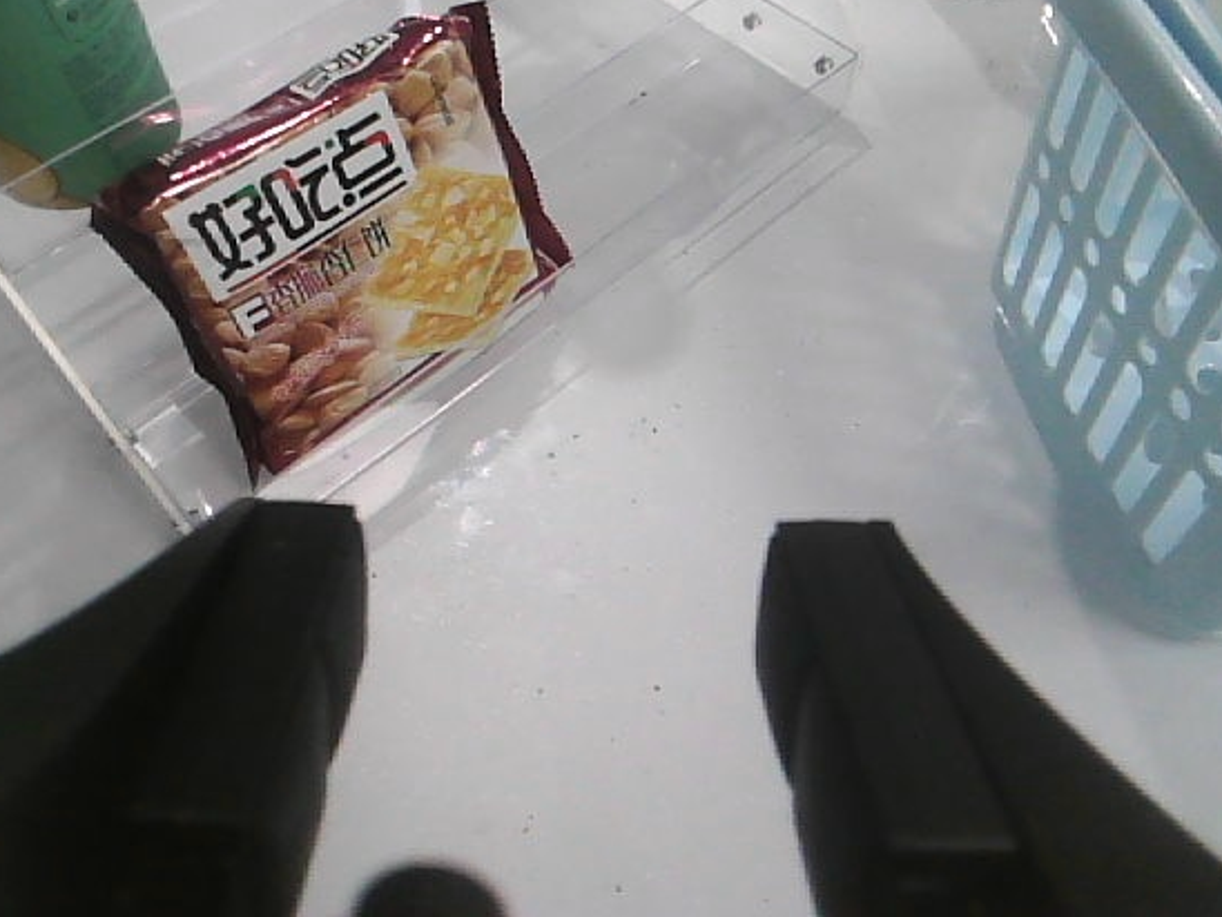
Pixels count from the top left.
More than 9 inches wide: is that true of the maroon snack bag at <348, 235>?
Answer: Nope
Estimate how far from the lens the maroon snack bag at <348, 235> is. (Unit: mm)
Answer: Looks like 362 millimetres.
